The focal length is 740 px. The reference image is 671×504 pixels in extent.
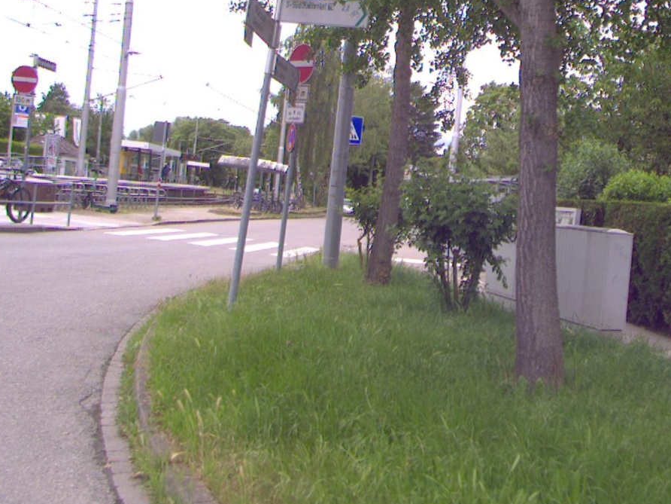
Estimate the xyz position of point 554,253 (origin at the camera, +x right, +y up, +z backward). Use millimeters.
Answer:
(1625, -17, -5345)

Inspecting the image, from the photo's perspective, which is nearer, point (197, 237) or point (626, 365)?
point (626, 365)

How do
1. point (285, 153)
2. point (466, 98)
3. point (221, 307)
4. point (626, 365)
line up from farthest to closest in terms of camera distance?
point (285, 153) → point (466, 98) → point (221, 307) → point (626, 365)

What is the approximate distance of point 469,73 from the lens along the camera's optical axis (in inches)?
461

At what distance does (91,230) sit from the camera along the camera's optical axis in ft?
63.2

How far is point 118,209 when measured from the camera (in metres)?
24.9

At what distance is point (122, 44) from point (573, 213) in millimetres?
17879

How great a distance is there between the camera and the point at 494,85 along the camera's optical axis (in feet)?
217

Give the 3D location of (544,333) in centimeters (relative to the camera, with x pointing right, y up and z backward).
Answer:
(153, -58, -532)

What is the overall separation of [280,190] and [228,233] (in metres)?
19.2

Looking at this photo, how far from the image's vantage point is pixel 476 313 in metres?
8.52

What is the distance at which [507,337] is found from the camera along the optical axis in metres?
7.03

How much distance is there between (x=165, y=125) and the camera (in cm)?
2369

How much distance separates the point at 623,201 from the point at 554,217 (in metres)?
8.73

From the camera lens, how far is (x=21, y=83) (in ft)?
55.4

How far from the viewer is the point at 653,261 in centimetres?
1082

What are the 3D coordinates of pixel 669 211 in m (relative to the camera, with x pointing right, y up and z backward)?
(5.06, 0.57, -10.66)

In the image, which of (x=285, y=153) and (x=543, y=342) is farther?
(x=285, y=153)

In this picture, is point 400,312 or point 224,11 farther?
point 224,11

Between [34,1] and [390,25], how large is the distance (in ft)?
72.4

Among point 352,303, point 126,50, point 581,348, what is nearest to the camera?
point 581,348

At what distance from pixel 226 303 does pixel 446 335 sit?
216 centimetres

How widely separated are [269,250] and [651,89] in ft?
39.9
